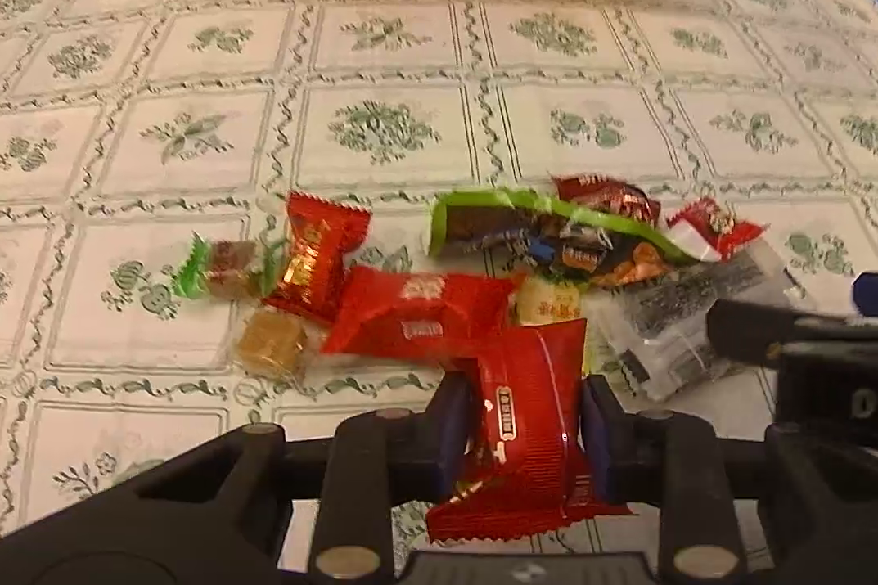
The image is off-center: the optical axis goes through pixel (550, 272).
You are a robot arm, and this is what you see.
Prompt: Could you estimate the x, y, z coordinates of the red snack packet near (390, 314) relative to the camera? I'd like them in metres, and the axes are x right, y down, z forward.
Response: (-0.045, 0.025, 0.197)

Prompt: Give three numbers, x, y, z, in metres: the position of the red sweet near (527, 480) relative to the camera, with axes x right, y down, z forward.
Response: (0.000, 0.051, 0.124)

